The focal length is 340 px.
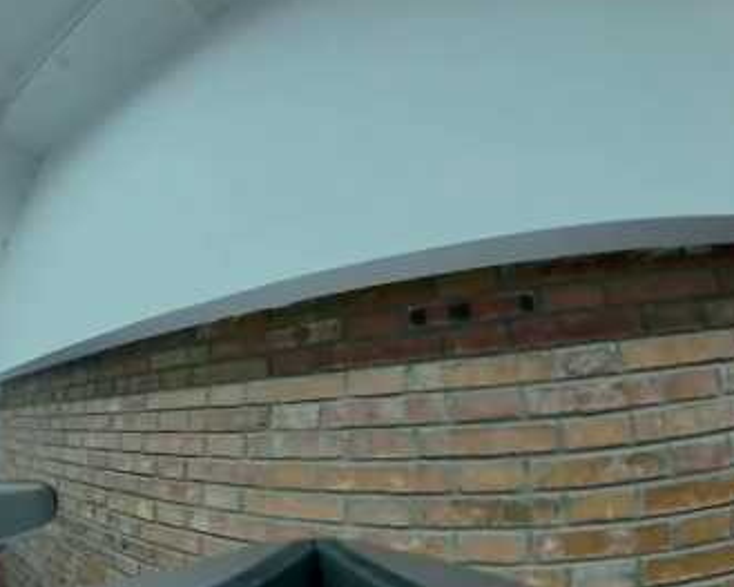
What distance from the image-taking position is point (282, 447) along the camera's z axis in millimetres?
606

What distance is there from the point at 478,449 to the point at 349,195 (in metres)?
0.500

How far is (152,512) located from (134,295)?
0.575m

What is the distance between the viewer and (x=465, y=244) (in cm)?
52.7

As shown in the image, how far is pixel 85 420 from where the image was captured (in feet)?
2.739

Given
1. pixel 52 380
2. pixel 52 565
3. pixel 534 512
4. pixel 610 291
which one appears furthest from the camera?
pixel 52 380

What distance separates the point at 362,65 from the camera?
80.0cm

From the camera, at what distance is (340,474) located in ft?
1.814

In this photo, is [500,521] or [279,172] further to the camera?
[279,172]

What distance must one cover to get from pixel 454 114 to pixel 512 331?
0.417 metres

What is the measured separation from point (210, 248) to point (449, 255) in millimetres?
495

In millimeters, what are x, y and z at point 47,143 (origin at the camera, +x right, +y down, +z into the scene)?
(-2195, -1237, 1773)

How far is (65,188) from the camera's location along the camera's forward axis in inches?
52.09

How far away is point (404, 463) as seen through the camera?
53.1 centimetres

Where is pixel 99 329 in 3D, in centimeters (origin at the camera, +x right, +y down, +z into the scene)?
(-73.5, 6.6, 75.1)

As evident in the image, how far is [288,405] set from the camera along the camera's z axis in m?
0.641

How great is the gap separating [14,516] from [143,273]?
2.647ft

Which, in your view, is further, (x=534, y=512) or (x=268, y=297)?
(x=268, y=297)

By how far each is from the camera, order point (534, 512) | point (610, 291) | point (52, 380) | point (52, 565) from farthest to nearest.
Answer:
point (52, 380) > point (52, 565) > point (610, 291) > point (534, 512)

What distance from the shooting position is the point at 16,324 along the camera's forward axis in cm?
104.2

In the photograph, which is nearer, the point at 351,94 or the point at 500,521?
the point at 500,521

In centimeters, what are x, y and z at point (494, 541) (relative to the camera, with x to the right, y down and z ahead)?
(22.1, 38.1, 43.7)

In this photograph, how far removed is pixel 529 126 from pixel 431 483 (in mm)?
644
